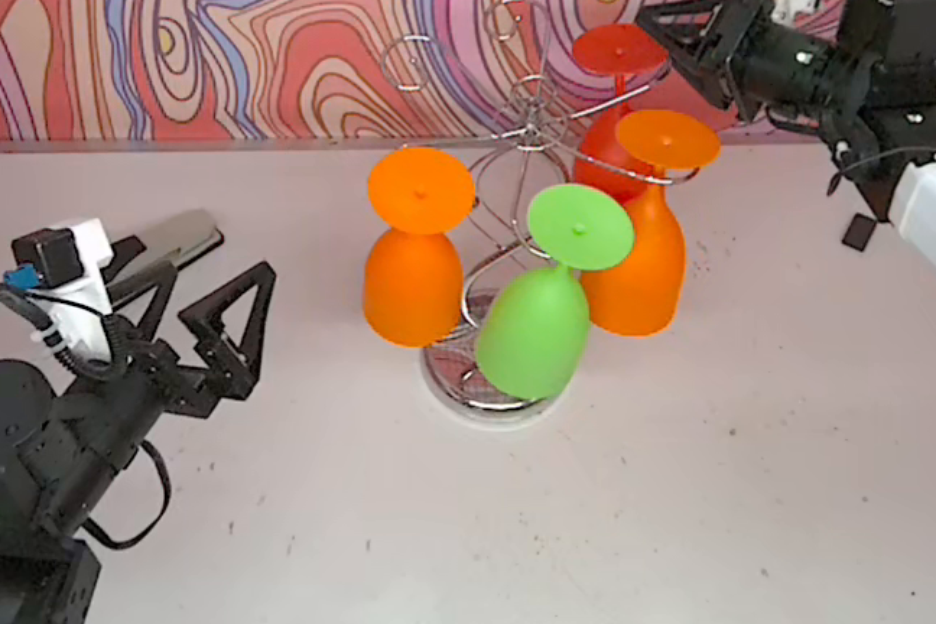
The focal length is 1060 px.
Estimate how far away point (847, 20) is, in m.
0.712
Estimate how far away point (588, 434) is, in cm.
100.1
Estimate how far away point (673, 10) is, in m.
0.819
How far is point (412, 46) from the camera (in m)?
1.194
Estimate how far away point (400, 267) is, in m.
0.828
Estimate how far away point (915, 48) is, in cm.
68.4
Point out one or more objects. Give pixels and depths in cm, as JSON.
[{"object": "chrome wire glass rack", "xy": [501, 51], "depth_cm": 119.9}]
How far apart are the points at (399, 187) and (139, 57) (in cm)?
55.5
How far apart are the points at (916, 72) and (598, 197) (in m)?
0.222
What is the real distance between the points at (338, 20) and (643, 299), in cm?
50.4
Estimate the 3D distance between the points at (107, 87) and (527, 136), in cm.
61.2
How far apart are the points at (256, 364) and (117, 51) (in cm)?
62.9
